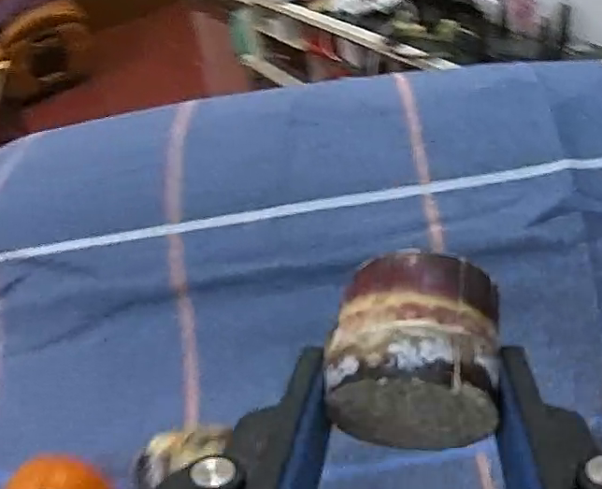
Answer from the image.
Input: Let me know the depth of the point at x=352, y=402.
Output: I'd say 106 mm.
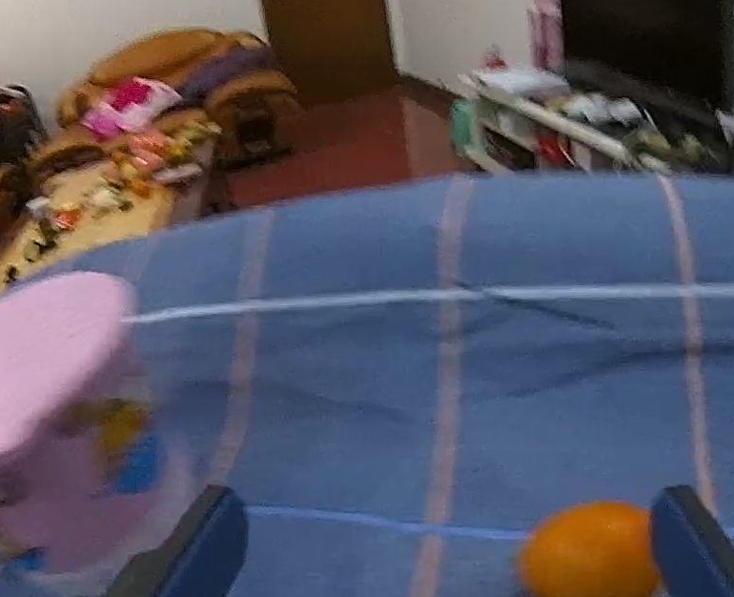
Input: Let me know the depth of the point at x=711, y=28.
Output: I'd say 1151 mm.
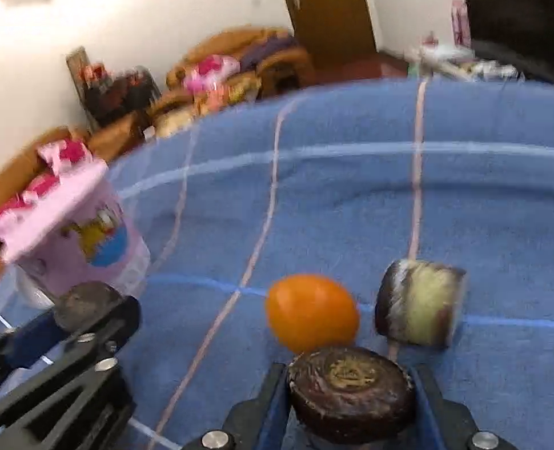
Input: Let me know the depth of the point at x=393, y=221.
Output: I'd say 175 mm.
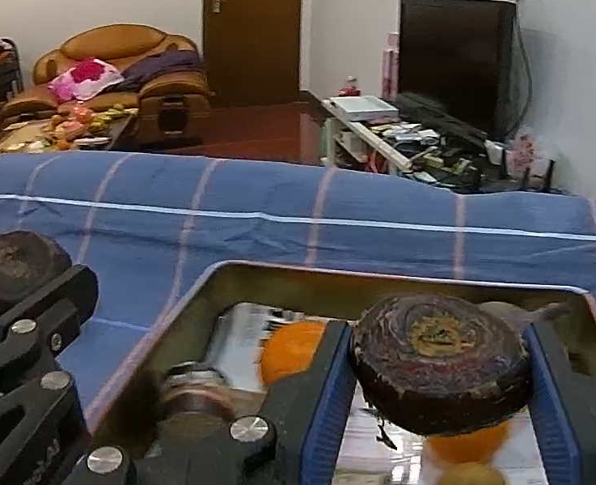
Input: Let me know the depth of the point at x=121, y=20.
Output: I'd say 3788 mm.
